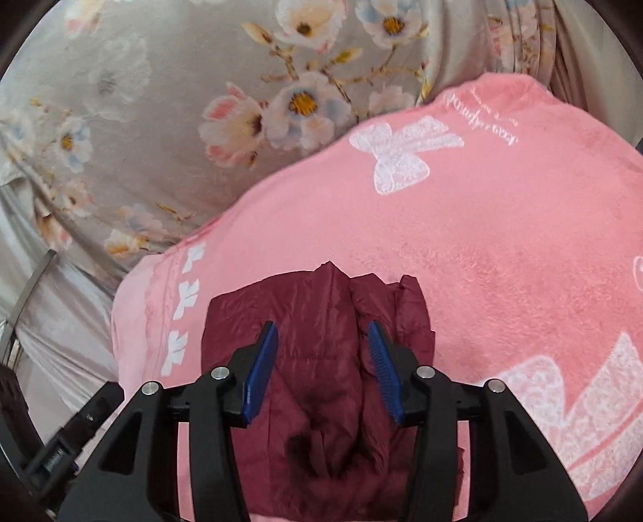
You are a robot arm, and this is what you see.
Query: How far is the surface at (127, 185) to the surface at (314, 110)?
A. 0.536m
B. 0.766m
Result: A
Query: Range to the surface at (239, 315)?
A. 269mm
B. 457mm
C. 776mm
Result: A
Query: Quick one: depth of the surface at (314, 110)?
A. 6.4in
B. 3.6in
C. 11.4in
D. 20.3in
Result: D
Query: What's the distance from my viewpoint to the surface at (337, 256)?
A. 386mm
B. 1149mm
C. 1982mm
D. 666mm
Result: A
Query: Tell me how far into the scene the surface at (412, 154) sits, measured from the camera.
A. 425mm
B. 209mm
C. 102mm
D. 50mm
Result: A
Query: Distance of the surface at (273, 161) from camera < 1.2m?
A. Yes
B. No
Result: A
